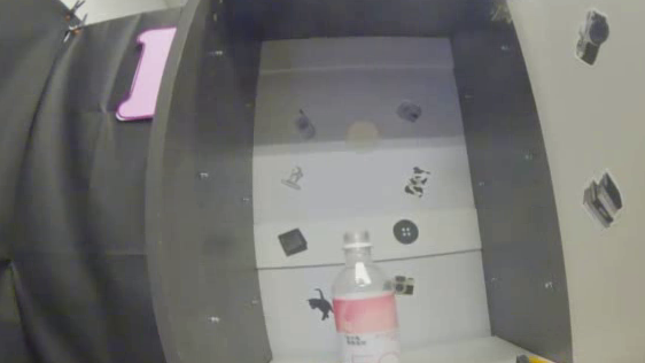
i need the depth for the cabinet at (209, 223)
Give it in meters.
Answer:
Depth: 0.395 m.
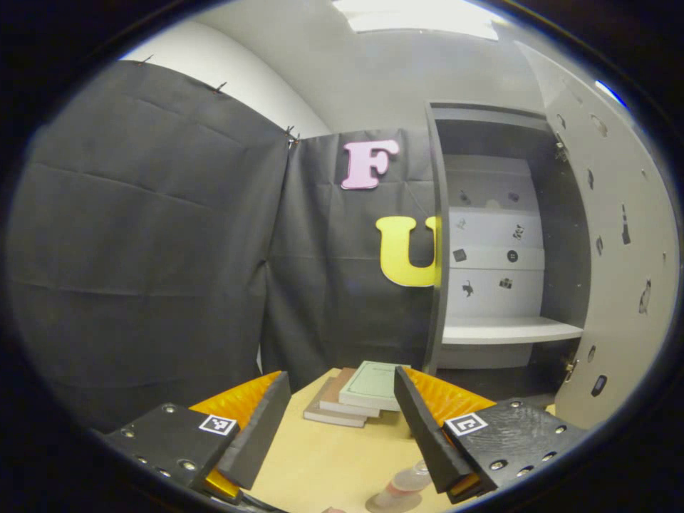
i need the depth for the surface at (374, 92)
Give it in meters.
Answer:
Depth: 1.710 m.
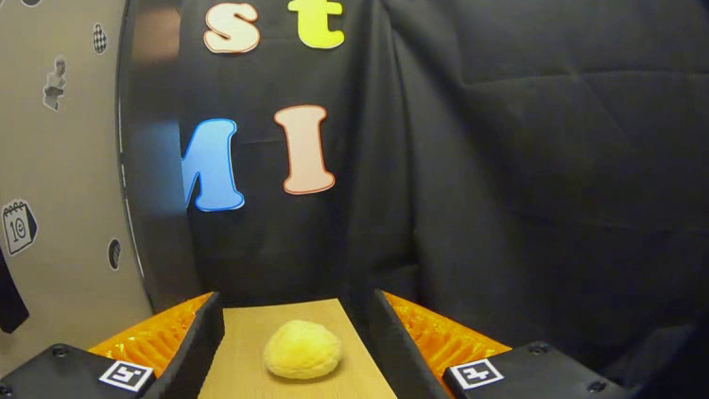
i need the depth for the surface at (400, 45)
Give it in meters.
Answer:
Depth: 0.814 m.
